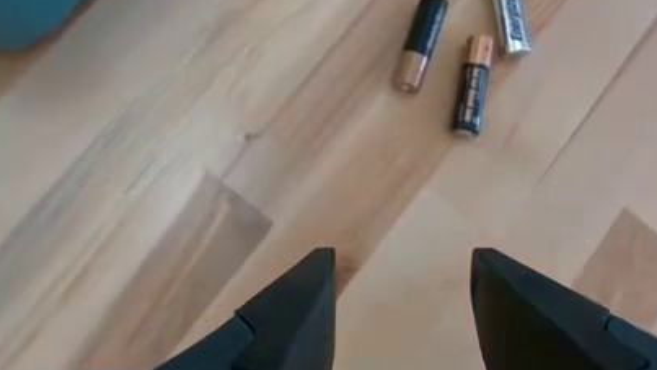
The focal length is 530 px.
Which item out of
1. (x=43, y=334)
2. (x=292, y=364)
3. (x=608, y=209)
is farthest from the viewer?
(x=608, y=209)

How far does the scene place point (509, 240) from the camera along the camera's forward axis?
0.829 feet

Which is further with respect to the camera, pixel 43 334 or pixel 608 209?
pixel 608 209

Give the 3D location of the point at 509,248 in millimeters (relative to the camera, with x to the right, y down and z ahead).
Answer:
(88, 31, 252)

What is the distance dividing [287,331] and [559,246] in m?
0.22

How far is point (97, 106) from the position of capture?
245mm

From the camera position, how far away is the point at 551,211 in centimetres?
25.6

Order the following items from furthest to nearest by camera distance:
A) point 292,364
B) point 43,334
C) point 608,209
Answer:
1. point 608,209
2. point 43,334
3. point 292,364

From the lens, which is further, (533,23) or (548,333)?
(533,23)

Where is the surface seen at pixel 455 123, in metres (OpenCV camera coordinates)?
(0.061, -0.030, 0.249)

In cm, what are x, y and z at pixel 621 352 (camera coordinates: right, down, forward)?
(3.6, 2.1, 6.2)

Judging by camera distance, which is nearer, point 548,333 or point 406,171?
point 548,333

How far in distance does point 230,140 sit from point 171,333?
0.295ft

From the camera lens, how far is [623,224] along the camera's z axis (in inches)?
10.15

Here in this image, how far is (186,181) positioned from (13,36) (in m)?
0.09

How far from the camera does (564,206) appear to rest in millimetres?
257

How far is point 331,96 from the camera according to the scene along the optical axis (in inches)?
10.00

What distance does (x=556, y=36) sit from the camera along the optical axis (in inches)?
10.51

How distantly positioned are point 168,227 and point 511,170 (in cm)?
16.5

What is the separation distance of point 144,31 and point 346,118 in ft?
0.34

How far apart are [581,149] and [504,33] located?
70 millimetres

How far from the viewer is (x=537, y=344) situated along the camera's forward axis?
7.3 cm

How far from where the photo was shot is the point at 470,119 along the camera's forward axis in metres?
0.24
